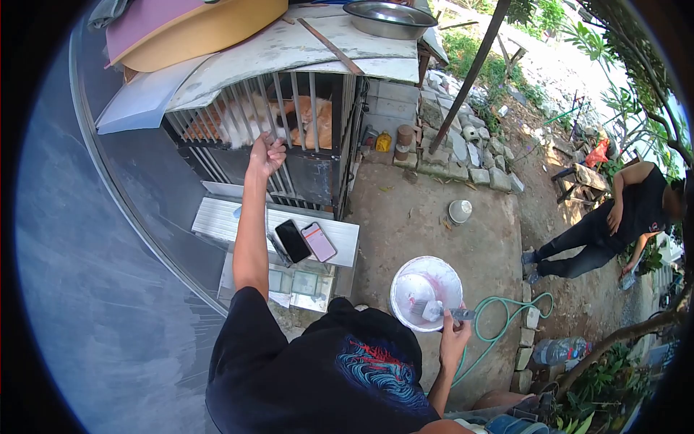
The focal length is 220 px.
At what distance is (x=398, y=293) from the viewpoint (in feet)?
1.943

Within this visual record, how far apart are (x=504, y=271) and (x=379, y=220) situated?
1.116 meters

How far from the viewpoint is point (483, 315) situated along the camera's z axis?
4.451 ft

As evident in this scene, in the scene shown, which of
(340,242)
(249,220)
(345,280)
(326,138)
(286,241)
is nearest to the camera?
(249,220)

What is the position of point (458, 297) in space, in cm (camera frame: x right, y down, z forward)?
(22.9, 17.7, 45.5)

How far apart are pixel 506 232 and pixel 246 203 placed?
1977mm

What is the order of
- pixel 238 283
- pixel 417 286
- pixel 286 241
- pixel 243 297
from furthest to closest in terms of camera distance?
pixel 286 241, pixel 417 286, pixel 238 283, pixel 243 297

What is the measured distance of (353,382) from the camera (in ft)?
0.749

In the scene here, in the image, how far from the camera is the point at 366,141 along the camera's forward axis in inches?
66.20

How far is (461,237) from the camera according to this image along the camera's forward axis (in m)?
1.617

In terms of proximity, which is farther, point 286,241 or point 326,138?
point 286,241

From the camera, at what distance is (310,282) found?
3.393 ft

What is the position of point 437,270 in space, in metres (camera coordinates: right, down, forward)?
(0.199, 0.127, 0.530)

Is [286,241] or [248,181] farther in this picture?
[286,241]

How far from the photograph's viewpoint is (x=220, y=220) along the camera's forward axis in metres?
0.806

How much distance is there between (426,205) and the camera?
1680 millimetres

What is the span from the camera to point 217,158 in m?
0.645

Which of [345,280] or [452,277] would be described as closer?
[452,277]

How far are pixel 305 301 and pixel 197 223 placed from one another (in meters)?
0.635

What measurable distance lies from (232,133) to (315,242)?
46.0 cm

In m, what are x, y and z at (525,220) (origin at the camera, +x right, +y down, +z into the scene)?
(1.645, 0.001, 1.752)

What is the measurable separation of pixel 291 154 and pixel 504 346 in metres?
1.895

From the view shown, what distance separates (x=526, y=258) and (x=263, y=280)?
198.3cm
